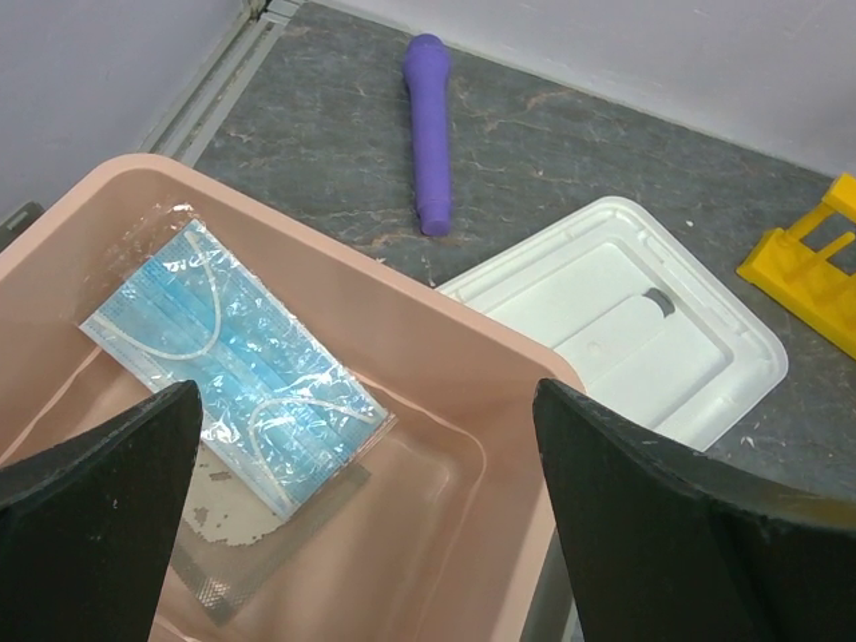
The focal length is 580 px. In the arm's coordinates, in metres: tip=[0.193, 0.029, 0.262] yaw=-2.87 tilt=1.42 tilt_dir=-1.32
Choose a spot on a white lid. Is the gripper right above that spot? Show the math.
White lid: pixel (599, 286)
Where the gripper would land: (307, 553)
Error right in the image ≈ 0.245 m
Error up in the image ≈ 0.228 m
Image right, in the arm's axes = (cos(yaw), sin(yaw)) = (cos(-2.87), sin(-2.87)) = (-0.963, -0.268)
Image up, in the arm's axes = (-sin(yaw), cos(yaw)) = (0.268, -0.963)
Move = error right * image right + error up * image up = 0.245 * (-0.963, -0.268) + 0.228 * (0.268, -0.963) = (-0.175, -0.285) m
Goal = tip + move = (0.193, 0.029) + (-0.175, -0.285) = (0.018, -0.256) m
Length of the move = sqrt((-0.175)^2 + (-0.285)^2) = 0.334 m
Lined up (within 0.02 m)? 0.334 >= 0.02, so no
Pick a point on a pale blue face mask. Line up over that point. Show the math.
Pale blue face mask: pixel (193, 324)
Where the gripper would land: (307, 553)
Error right in the image ≈ -0.079 m
Error up in the image ≈ 0.115 m
Image right, in the arm's axes = (cos(yaw), sin(yaw)) = (cos(-2.87), sin(-2.87)) = (-0.963, -0.268)
Image up, in the arm's axes = (-sin(yaw), cos(yaw)) = (0.268, -0.963)
Move = error right * image right + error up * image up = -0.079 * (-0.963, -0.268) + 0.115 * (0.268, -0.963) = (0.107, -0.090) m
Goal = tip + move = (0.193, 0.029) + (0.107, -0.090) = (0.300, -0.061) m
Length of the move = sqrt(0.107^2 + (-0.090)^2) = 0.140 m
Lined up before the move (within 0.02 m)? 0.140 >= 0.02, so no
